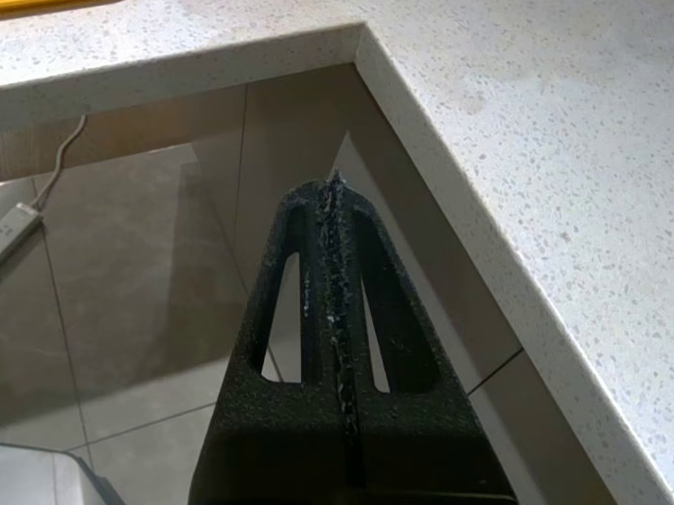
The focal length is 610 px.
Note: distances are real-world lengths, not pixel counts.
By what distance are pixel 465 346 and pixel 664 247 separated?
14.3 cm

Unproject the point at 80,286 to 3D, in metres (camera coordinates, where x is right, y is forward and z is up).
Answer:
(-0.507, 1.154, -0.067)

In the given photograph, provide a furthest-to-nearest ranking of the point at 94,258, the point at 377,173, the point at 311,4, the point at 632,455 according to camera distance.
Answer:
the point at 94,258 > the point at 377,173 > the point at 311,4 > the point at 632,455

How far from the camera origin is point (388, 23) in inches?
16.05

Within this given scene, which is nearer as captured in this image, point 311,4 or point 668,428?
point 668,428

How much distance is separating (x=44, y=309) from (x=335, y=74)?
0.873m

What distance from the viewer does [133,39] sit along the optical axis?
0.359 metres

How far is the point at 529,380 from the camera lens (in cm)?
38.4

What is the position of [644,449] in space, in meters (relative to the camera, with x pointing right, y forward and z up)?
(0.141, 0.301, -0.091)

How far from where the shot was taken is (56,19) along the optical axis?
1.172 ft

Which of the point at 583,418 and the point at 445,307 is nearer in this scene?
the point at 583,418

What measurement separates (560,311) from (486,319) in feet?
0.266

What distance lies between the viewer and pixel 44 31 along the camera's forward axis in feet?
1.150

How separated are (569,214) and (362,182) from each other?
0.664ft

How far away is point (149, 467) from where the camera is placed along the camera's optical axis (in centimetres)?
102.4

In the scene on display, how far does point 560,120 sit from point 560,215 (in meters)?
0.071

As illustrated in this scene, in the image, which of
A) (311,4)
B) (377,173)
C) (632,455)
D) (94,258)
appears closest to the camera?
(632,455)

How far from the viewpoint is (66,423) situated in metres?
1.025

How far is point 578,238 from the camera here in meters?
0.348

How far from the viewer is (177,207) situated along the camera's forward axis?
129.2 cm

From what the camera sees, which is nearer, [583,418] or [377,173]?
[583,418]

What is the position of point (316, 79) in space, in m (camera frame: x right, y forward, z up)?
(-0.019, 0.529, 0.151)

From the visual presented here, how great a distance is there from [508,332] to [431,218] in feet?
0.304
